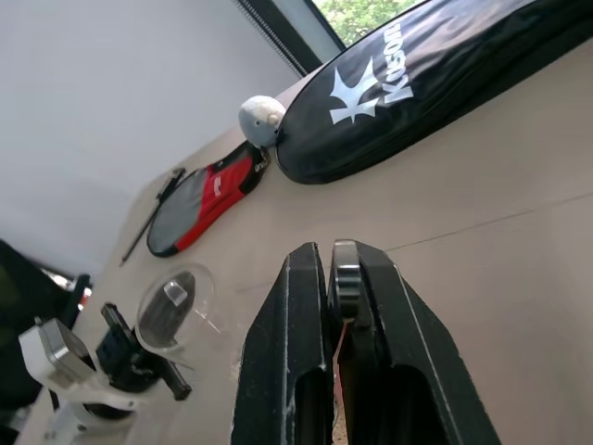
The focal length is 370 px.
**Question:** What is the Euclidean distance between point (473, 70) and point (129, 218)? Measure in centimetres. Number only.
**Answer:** 75.2

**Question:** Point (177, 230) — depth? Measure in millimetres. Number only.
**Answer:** 566

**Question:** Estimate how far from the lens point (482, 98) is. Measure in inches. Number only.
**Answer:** 11.8

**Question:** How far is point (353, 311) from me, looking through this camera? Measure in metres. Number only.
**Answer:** 0.066

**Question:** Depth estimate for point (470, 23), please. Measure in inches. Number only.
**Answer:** 12.4

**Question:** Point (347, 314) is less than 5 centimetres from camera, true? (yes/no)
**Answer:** No.

